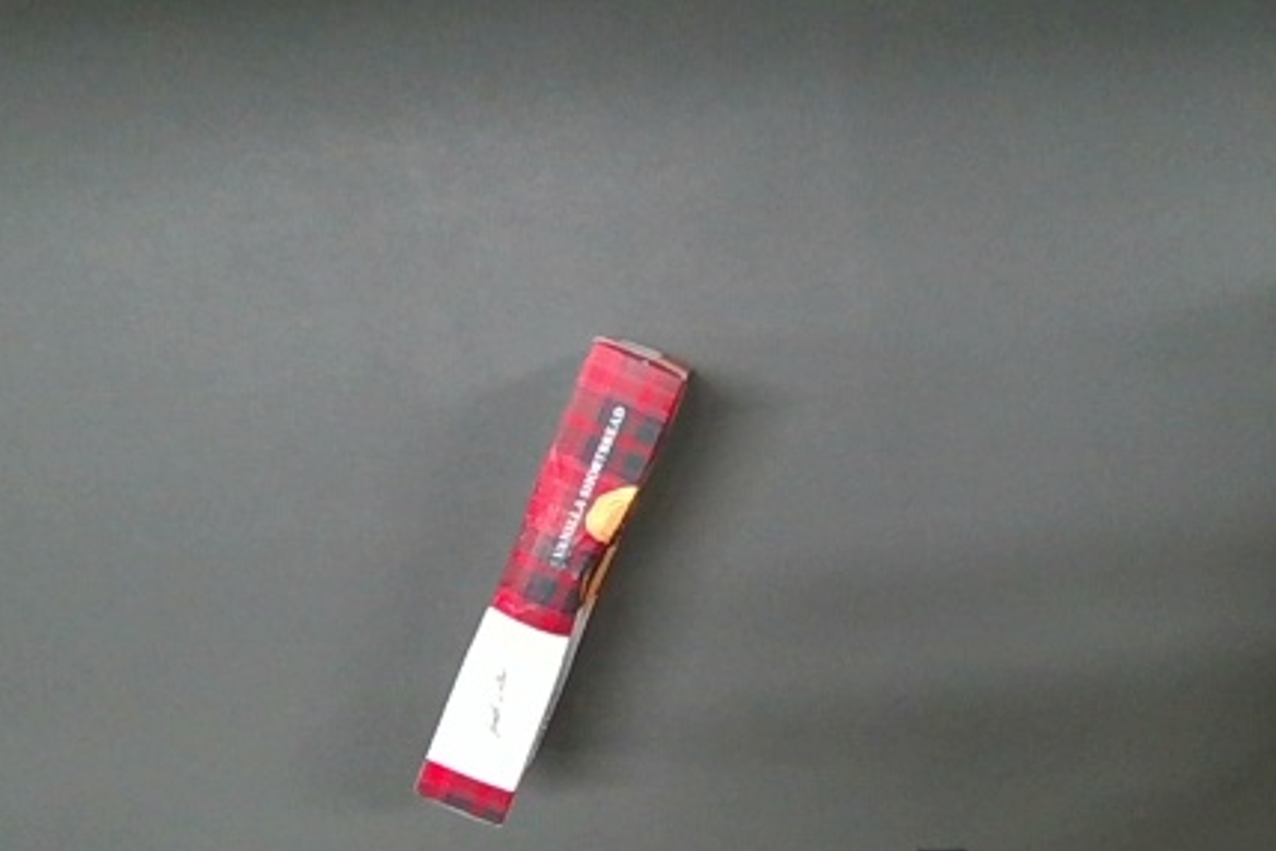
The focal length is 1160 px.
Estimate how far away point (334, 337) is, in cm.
54.8
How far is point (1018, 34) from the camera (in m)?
0.518
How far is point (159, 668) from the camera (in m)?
0.573
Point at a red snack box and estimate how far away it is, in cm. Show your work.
Location: (629, 388)
Endpoints: (454, 808), (646, 350)
Size in the image = sqrt((646 - 454)^2 + (808 - 350)^2) = 497 px
Real size ≈ 21.4 cm
Depth = focal length * real size / size in the image = 1160 * 21.4 / 497 = 49.9 cm
